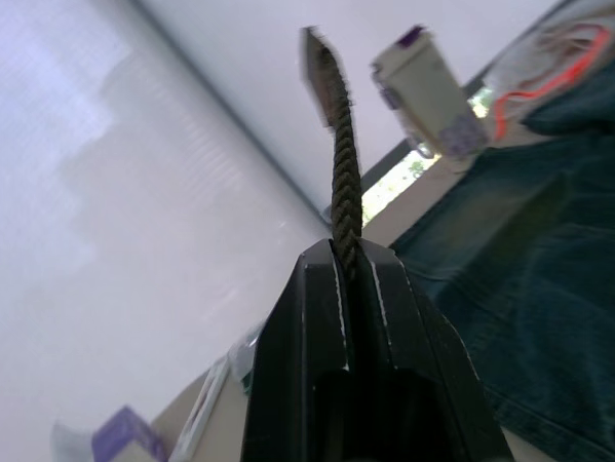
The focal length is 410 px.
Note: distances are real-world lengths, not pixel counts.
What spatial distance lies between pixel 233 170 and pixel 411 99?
418 mm

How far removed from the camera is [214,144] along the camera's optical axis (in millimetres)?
806

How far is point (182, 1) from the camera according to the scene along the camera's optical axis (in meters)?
0.784

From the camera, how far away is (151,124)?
2.590 ft

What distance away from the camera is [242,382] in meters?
0.490

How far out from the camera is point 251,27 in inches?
31.53

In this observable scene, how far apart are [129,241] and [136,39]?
395 millimetres

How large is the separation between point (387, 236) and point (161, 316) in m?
0.478

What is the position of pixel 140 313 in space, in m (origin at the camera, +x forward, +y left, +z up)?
(0.774, 0.322, -0.158)

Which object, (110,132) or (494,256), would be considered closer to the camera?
(494,256)

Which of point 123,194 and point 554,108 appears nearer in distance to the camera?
point 554,108

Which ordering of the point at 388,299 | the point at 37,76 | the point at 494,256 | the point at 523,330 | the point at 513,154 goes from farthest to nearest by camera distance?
1. the point at 37,76
2. the point at 513,154
3. the point at 494,256
4. the point at 523,330
5. the point at 388,299

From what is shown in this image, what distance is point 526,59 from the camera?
0.610m

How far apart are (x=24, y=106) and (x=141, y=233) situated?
0.322 metres

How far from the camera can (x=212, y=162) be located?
0.806 meters

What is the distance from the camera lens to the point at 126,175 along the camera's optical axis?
0.784m

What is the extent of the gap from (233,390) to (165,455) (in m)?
0.100

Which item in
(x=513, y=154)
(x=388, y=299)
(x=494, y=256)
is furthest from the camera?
(x=513, y=154)

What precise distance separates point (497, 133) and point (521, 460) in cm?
45.9

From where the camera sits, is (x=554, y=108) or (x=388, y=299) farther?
(x=554, y=108)

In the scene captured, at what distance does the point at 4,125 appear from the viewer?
2.456 ft

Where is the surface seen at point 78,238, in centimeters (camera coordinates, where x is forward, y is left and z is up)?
(76.7, 43.8, -1.4)

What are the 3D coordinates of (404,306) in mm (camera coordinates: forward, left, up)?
(67, -16, -12)
